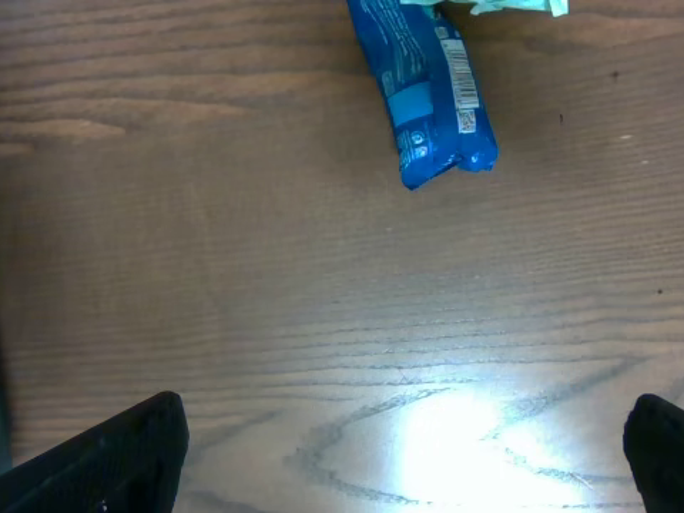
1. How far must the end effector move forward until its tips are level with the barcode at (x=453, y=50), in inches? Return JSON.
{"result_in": 7.2}
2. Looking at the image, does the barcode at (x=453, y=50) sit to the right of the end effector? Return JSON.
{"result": true}
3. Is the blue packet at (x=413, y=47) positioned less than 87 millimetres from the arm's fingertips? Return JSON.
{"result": false}
